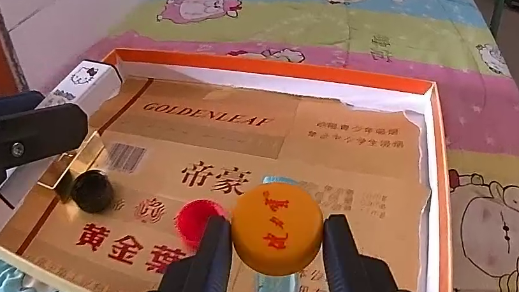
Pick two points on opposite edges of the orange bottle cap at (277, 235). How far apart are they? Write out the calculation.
Physical span ~ 3.0 cm
Edges: (277, 182), (277, 275)
Span in pixels = 275 - 182 = 93 px
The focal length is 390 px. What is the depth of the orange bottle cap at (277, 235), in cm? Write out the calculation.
Depth = focal length * physical span / span in pixels = 390 * 3.0 / 93 = 12.6 cm
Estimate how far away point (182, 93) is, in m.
0.351
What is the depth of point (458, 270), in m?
0.207
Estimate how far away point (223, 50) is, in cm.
41.6
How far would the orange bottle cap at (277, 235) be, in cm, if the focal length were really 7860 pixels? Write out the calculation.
Depth = focal length * physical span / span in pixels = 7860 * 3.0 / 93 = 253.5 cm
